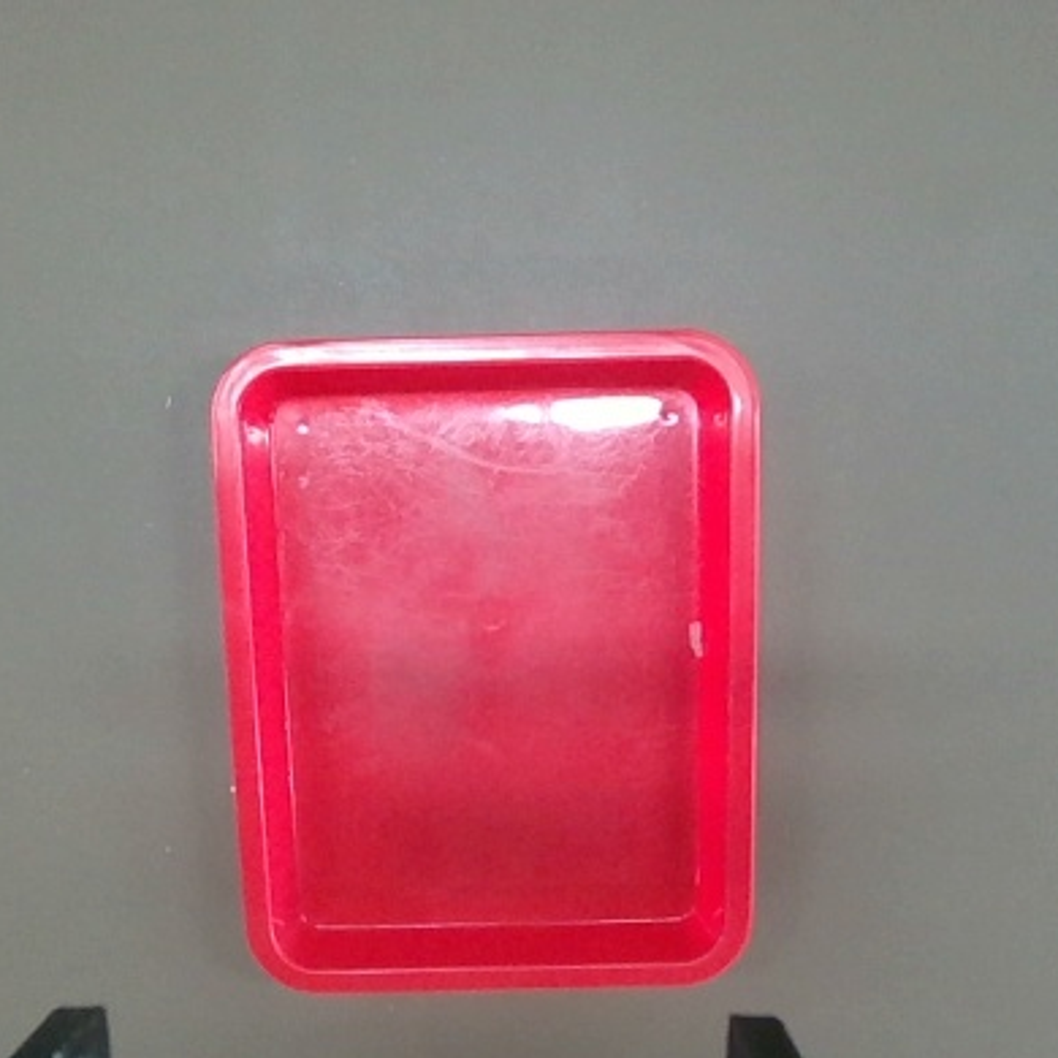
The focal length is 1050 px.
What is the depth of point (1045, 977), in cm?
58.3
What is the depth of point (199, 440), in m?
0.540
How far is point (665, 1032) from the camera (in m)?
0.590
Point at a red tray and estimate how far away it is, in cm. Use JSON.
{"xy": [486, 541], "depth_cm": 54.5}
